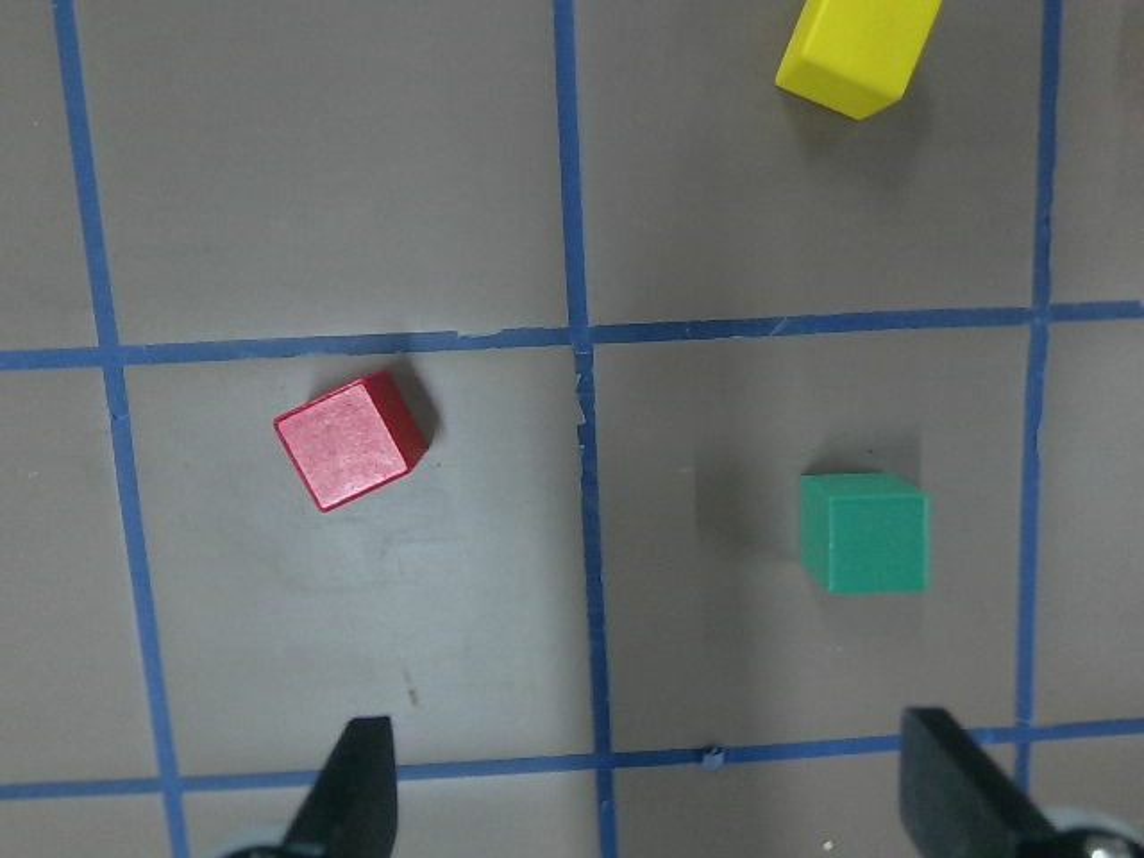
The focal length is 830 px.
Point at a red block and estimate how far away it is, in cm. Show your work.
Pixel: (354, 438)
Edges: (296, 467), (409, 413)
Apparent size = sqrt((409 - 296)^2 + (467 - 413)^2) = 125 px
Real size ≈ 5.9 cm
Depth = focal length * real size / apparent size = 830 * 5.9 / 125 = 39.2 cm
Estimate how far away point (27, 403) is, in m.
0.406
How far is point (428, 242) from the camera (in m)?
0.400
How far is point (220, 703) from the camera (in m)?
0.440
